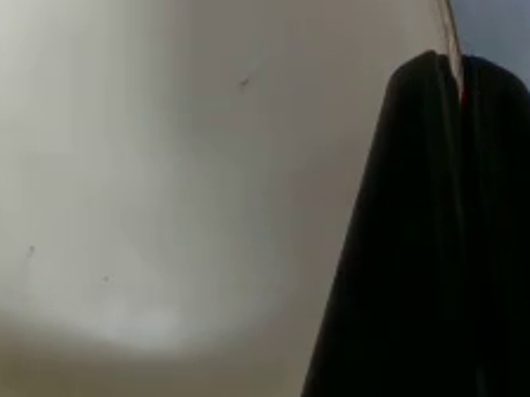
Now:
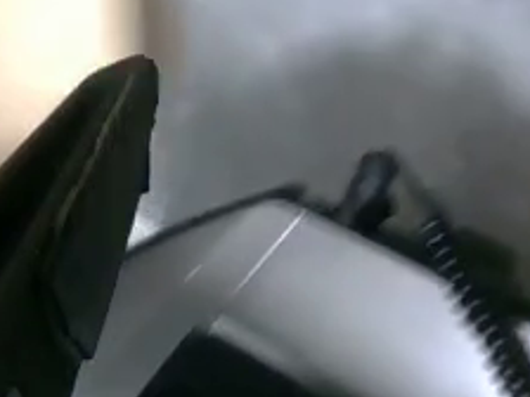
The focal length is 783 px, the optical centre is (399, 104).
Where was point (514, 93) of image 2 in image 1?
hidden
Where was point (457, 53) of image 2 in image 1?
hidden
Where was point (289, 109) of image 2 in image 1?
hidden
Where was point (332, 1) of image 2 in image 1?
hidden
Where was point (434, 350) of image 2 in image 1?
hidden
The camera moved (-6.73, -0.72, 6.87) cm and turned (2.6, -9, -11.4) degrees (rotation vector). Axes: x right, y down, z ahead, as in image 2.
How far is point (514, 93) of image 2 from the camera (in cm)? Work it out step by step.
In image 1: hidden, so can't triangulate
Depth by eye ~ 67.6 cm
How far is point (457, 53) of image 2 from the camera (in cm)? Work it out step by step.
In image 1: hidden, so can't triangulate
Depth by eye ~ 69.5 cm
